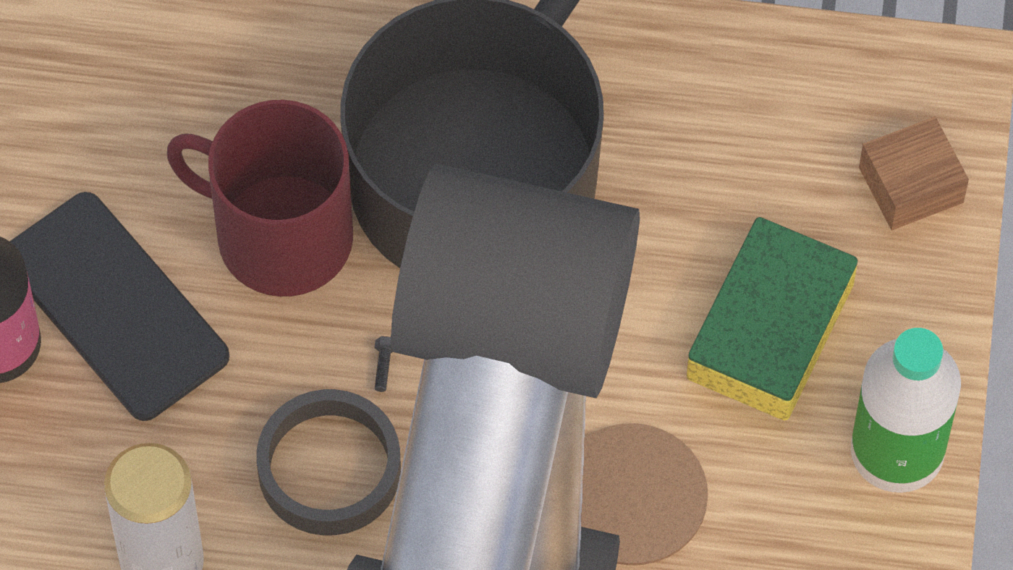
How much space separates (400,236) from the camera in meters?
2.796

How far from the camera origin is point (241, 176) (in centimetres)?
284.4

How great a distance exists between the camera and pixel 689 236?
2855mm

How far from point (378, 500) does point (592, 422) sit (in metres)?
0.153

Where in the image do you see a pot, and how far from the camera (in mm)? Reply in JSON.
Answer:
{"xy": [467, 107], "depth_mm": 2892}

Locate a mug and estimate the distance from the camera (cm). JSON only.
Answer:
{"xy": [276, 195], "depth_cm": 286.3}

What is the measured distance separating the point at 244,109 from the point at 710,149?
0.323 metres

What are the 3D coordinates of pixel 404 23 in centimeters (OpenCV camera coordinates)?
(-6.7, -17.1, 282.4)

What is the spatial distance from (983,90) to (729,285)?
243 millimetres

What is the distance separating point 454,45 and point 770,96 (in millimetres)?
216

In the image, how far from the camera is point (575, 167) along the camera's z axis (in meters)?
2.872

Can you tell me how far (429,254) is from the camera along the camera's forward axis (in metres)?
2.114

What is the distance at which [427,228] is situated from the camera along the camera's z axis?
211.7cm

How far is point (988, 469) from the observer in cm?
376.4

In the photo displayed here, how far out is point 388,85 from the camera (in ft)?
9.439

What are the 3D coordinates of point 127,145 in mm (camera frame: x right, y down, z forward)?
(-252, -93, 2883)
